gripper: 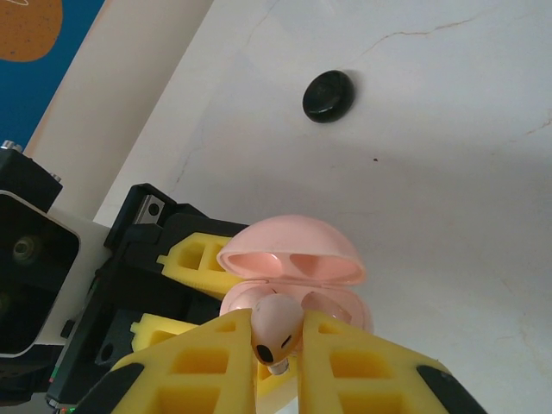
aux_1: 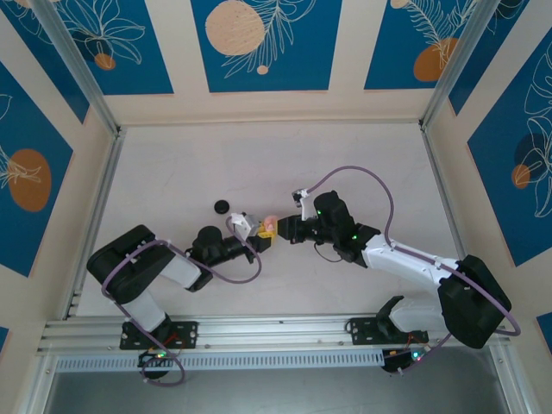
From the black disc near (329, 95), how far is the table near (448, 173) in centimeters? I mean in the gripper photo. Approx. 12.2cm
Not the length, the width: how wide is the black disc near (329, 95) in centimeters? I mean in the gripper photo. Approx. 4.8cm
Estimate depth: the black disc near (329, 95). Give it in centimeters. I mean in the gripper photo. Approx. 29.3cm
